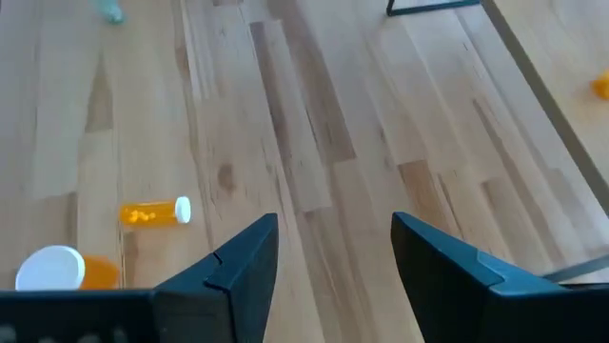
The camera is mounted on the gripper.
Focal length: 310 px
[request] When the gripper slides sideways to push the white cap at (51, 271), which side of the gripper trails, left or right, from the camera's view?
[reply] right
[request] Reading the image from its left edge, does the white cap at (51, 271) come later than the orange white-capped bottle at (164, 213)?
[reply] no
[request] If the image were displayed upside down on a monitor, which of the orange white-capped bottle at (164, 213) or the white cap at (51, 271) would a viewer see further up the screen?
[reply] the white cap
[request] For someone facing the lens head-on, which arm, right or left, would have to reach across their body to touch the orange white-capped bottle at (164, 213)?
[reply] left
